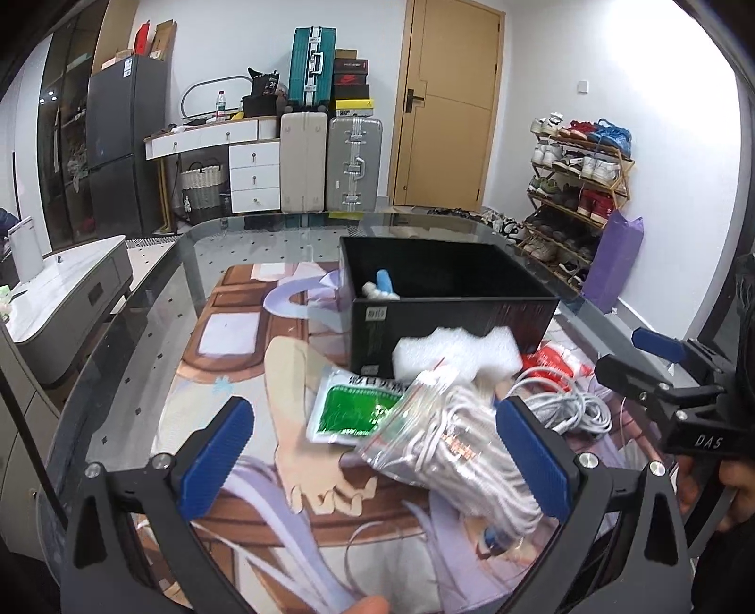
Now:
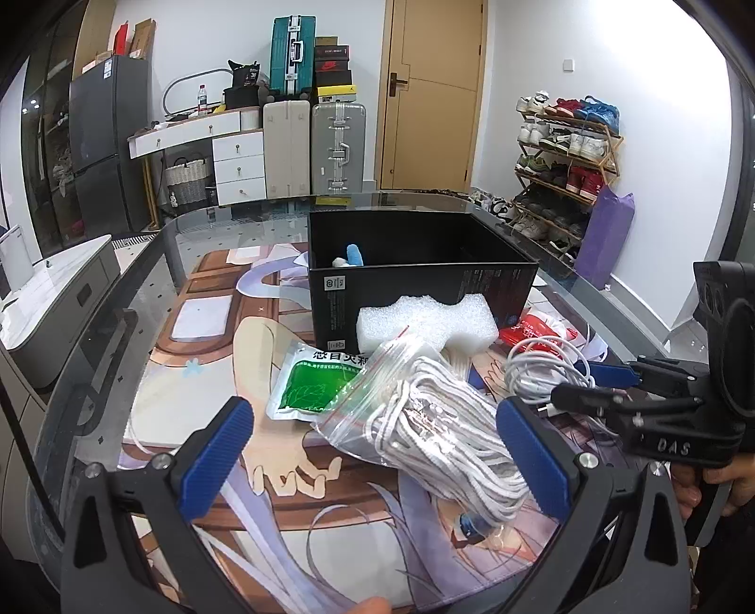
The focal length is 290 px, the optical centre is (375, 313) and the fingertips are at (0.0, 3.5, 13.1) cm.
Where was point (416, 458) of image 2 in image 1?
[451, 479]
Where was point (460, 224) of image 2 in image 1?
[486, 256]
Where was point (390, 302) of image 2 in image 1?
[427, 333]
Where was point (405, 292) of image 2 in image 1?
[440, 324]
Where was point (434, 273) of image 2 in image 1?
[467, 307]
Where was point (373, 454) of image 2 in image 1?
[411, 476]
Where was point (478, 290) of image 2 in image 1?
[505, 323]
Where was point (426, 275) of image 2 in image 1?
[460, 309]
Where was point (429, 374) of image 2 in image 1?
[464, 403]
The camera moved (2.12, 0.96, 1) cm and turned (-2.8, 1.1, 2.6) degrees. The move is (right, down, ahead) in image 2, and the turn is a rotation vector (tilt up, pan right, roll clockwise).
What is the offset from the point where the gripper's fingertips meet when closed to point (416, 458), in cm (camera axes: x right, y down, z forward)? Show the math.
Same point in image 1: (451, 479)
Lens distortion: too large to triangulate
Depth ~ 12.0 cm
Right of the camera ~ 1.9 cm
Down from the camera ~ 6.6 cm
Offset = (right, down, depth) - fingertips = (1.9, 6.6, 12.0) - (0.0, 3.5, 13.1) = (1.9, 3.1, -1.1) cm
Between the fingers? no
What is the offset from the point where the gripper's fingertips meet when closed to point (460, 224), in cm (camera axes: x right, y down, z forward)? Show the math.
Same point in image 1: (486, 256)
Lens distortion: too large to triangulate
Depth ~ 29.2 cm
Right of the camera ~ 9.1 cm
Down from the camera ~ -9.6 cm
Offset = (right, down, depth) - fingertips = (9.1, -9.6, 29.2) - (0.0, 3.5, 13.1) = (9.1, -13.1, 16.1) cm
Between the fingers? no
